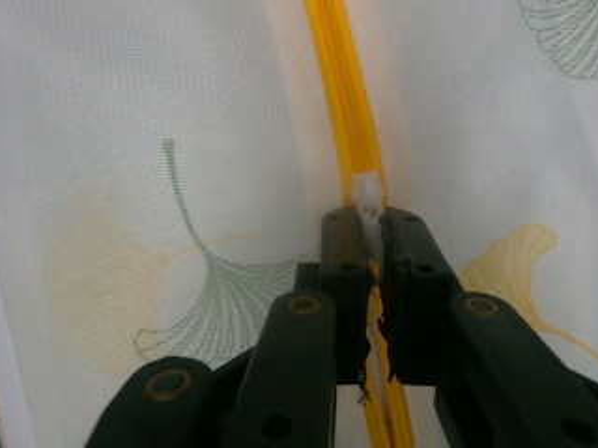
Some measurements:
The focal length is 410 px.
Between the surface at (518, 92) and the surface at (415, 426), the distance is 11 centimeters.
As far as I can tell, the surface at (415, 426) is 11 centimeters from the camera.
The distance between the lens and the surface at (109, 56) is 13 centimeters.
From the lens, the surface at (275, 348) is about 6 centimeters away.
A string stretched from the surface at (498, 219) to the surface at (150, 413) would measure 12 centimeters.
The distance separating the surface at (275, 348) and the surface at (178, 312) is roughly 7 centimeters.
